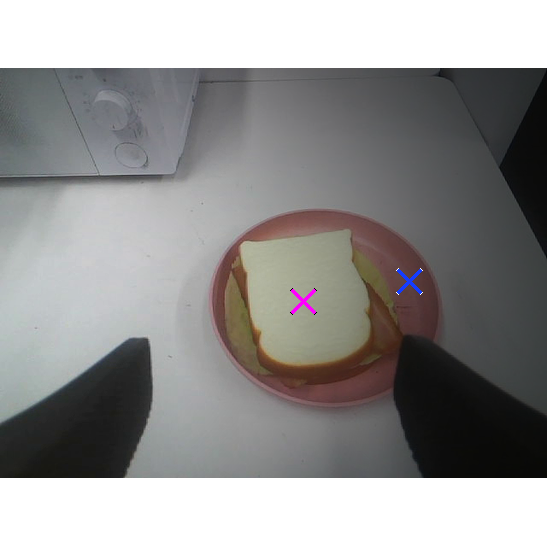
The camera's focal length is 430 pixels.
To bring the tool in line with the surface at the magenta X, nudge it right.
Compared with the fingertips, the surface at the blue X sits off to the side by 0.135 m right.
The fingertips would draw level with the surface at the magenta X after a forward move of 0.210 m.
